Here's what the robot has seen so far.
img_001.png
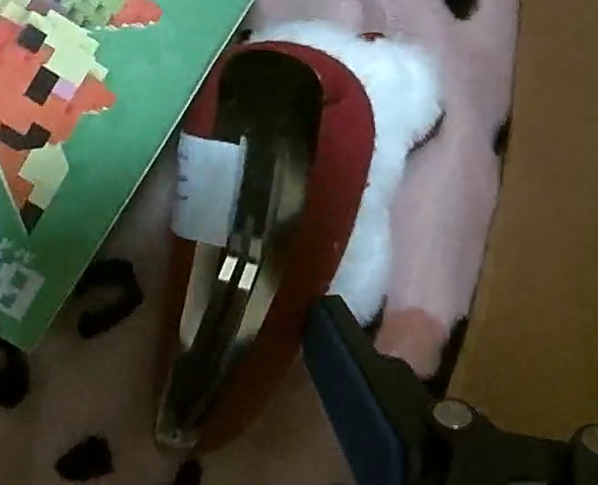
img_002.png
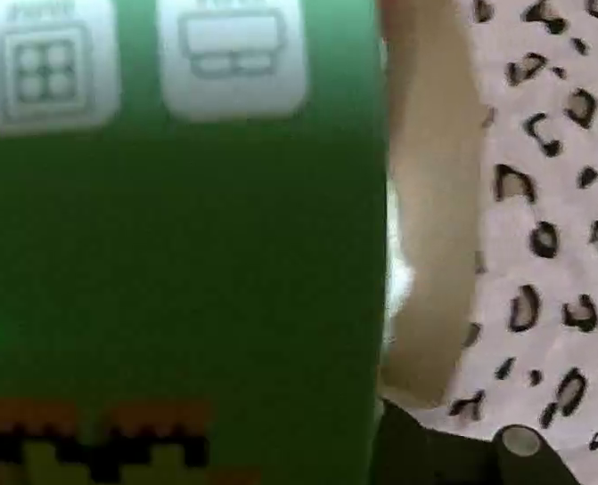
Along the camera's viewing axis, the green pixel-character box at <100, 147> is 4.4 cm out.
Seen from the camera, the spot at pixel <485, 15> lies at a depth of 37.2 cm.
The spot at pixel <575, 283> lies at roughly 35.1 cm from the camera.
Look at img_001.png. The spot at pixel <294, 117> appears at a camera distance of 10.8 cm.
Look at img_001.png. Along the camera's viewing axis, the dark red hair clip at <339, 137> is 11.9 cm out.
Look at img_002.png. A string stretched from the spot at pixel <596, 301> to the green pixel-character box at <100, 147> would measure 38.9 cm.
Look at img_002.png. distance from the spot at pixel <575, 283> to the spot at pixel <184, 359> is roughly 36.5 cm
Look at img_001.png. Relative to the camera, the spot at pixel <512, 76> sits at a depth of 16.4 cm.
